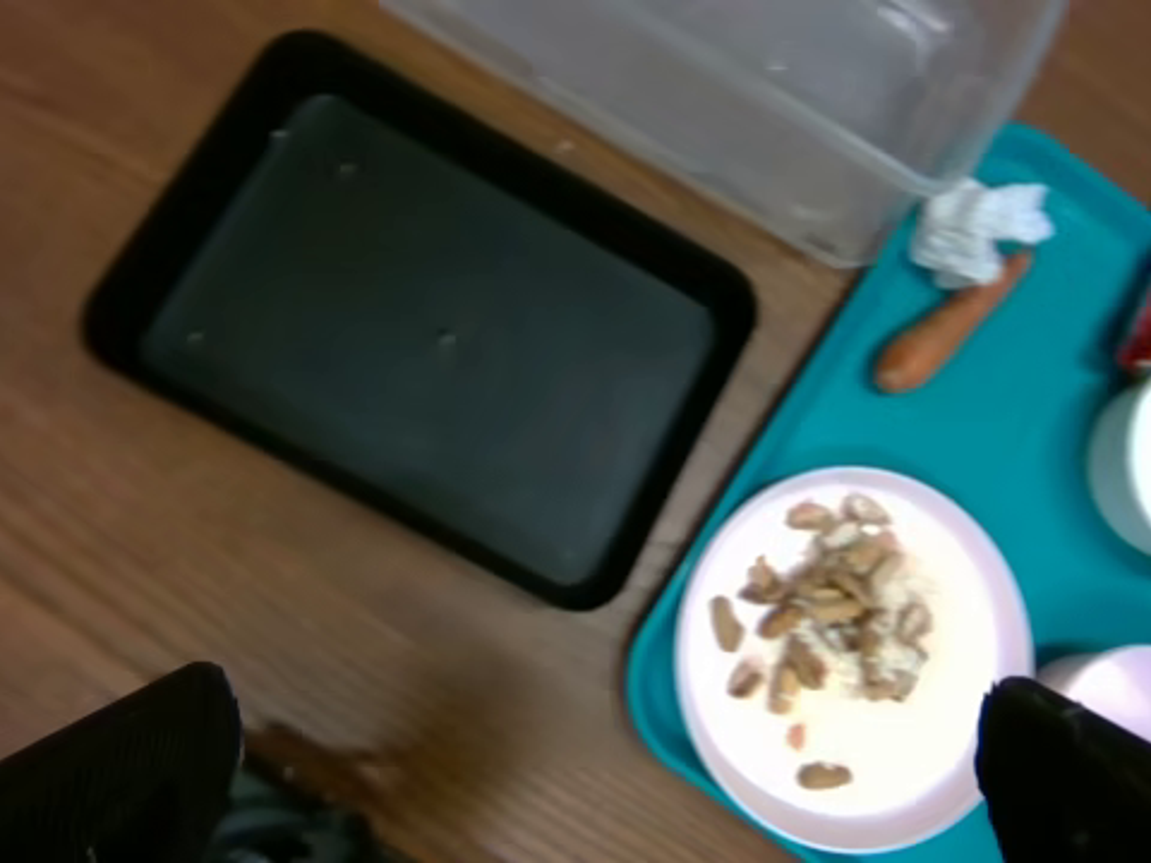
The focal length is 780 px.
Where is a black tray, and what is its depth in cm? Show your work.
Position in the image: (387, 296)
Edges: (177, 177), (682, 462)
Size in pixels = sqrt((682 - 177)^2 + (462 - 177)^2) = 580 px
Physical size ≈ 27.3 cm
Depth = focal length * physical size / size in pixels = 780 * 27.3 / 580 = 36.7 cm
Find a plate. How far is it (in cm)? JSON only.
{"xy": [910, 794], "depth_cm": 39.3}
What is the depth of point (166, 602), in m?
0.355
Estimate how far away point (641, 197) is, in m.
0.421
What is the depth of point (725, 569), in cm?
39.3
